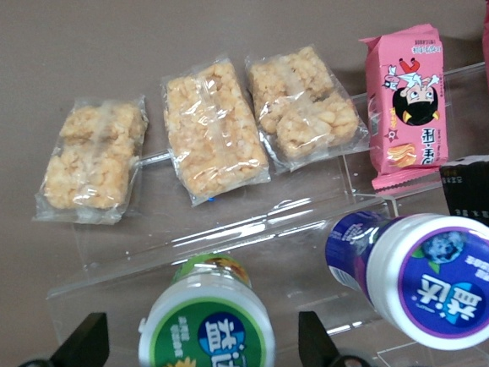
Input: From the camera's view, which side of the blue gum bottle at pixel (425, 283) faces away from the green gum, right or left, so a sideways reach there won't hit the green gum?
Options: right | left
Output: right
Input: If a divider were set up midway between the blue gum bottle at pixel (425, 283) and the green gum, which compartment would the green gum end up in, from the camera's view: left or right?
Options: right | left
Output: left
